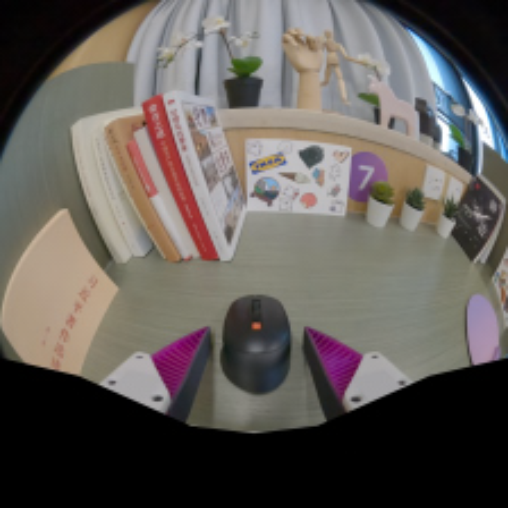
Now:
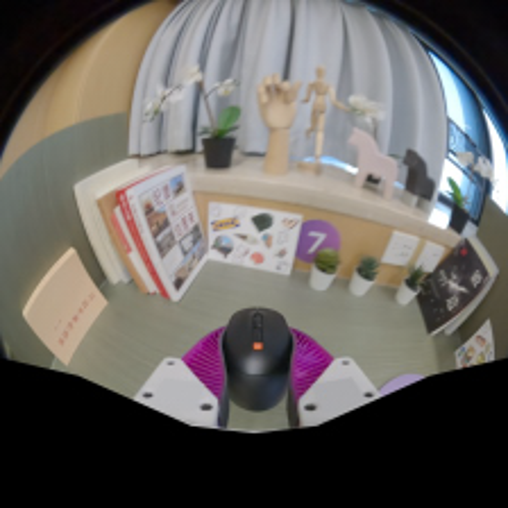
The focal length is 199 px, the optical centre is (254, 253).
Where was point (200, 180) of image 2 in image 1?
[233, 115]
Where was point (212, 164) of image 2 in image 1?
[240, 103]
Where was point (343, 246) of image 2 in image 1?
[390, 179]
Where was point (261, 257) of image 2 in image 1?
[313, 198]
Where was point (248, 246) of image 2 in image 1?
[297, 186]
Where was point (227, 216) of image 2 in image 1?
[270, 153]
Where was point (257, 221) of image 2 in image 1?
[305, 156]
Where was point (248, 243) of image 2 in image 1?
[297, 183]
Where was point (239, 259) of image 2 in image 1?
[287, 205]
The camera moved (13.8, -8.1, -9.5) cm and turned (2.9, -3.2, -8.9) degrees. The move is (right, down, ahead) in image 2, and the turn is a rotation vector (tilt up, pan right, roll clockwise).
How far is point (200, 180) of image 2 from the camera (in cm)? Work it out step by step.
In image 1: (233, 115)
Lens distortion: too large to triangulate
Depth ≈ 41.3 cm
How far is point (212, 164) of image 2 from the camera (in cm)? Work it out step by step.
In image 1: (240, 103)
Lens distortion: too large to triangulate
Depth ≈ 44.0 cm
